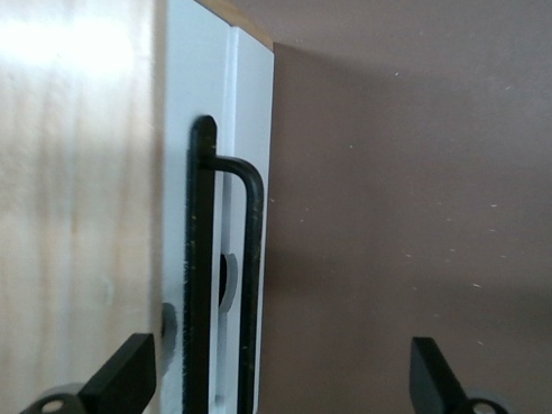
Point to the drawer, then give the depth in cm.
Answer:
(229, 248), 25.2 cm

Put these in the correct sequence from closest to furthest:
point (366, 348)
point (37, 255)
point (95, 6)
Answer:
point (95, 6), point (37, 255), point (366, 348)

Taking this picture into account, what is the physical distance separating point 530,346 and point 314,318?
189mm

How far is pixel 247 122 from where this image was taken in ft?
0.963

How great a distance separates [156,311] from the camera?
19.3 cm

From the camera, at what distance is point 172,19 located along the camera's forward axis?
0.587ft

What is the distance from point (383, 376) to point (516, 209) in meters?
0.190

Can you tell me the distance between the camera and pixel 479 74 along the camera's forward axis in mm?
333

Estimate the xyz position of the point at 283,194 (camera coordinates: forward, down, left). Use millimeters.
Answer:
(386, -11, -7)

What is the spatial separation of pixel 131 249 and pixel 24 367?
0.269ft

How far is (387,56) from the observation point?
1.138 feet

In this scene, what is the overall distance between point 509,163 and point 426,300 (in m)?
0.136

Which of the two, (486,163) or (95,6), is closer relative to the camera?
(95,6)

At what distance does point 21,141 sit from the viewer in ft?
0.620

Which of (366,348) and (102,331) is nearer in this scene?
(102,331)

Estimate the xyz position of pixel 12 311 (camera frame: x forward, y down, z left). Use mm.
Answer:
(205, 47, 118)

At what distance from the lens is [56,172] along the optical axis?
188 mm

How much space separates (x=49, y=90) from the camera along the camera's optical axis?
18.2 cm
